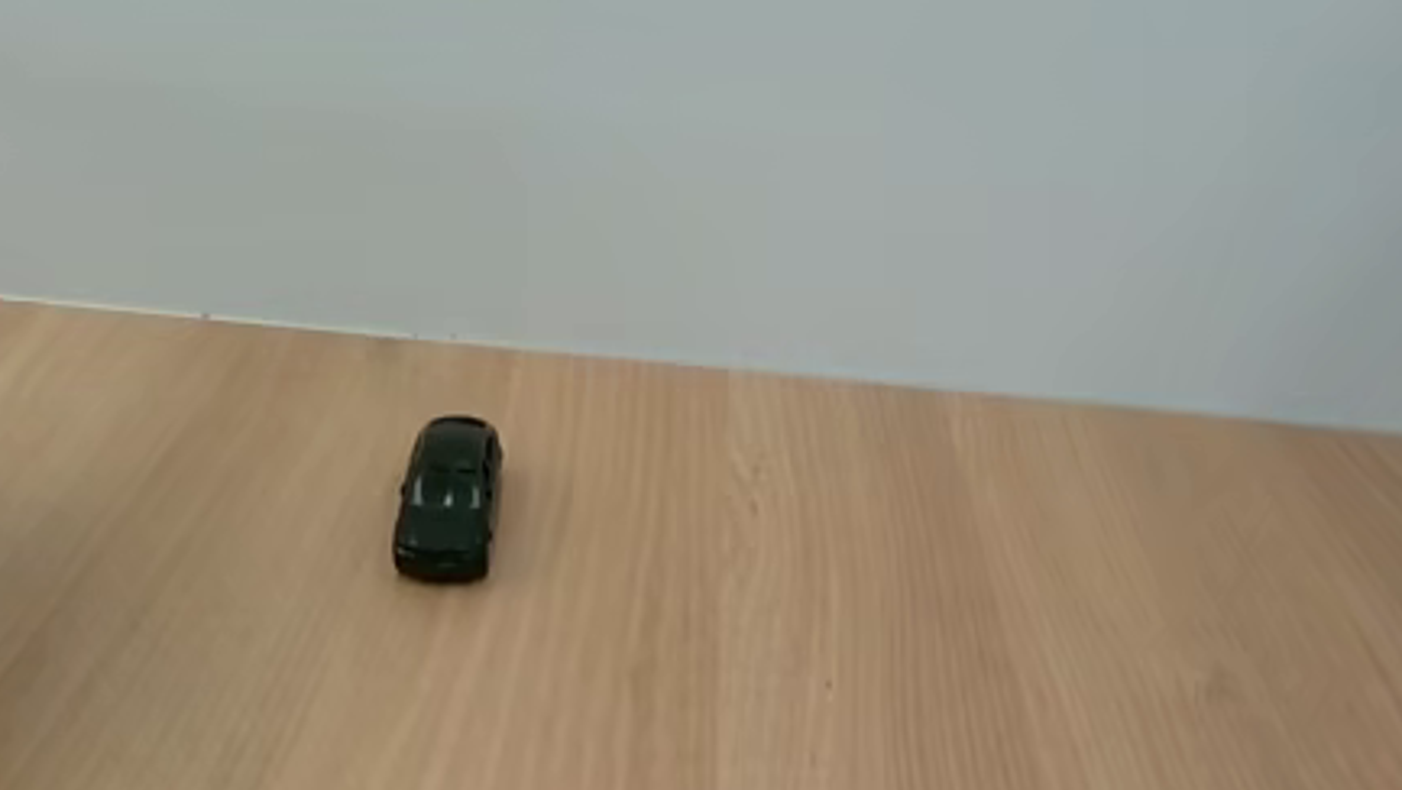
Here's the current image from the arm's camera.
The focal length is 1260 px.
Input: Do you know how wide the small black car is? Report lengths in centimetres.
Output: About 2.8 cm
